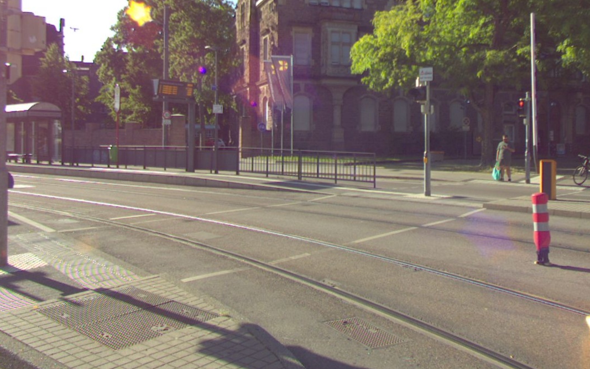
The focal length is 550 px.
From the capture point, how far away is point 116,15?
5907cm

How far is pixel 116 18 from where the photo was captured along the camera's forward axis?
2331 inches

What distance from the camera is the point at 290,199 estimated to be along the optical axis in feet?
43.2

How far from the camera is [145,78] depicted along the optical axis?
56.5 meters

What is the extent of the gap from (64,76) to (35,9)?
4968 cm

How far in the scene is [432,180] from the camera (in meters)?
19.5

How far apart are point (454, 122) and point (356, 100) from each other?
7585 mm

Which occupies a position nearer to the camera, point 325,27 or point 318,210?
point 318,210

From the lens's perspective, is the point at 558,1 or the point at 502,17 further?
the point at 502,17

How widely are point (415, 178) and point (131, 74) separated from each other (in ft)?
140

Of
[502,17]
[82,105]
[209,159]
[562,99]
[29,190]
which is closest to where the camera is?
[29,190]

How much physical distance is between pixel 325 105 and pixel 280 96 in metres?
8.82

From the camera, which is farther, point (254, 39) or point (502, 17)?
point (254, 39)

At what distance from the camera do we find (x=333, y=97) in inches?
1650

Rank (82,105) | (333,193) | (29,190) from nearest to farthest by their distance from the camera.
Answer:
(333,193) → (29,190) → (82,105)

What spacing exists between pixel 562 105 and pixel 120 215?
48631 millimetres

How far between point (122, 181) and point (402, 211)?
38.5 ft

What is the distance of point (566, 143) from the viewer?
163ft

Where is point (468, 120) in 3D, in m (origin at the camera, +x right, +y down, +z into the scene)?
(12.63, -4.53, 39.69)

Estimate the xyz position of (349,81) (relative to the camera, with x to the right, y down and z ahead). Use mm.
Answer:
(4198, -7609, 41455)

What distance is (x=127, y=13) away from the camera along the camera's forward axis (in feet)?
200

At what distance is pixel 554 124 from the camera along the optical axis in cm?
5004

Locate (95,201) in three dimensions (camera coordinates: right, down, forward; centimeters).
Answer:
(-464, 38, 1301)
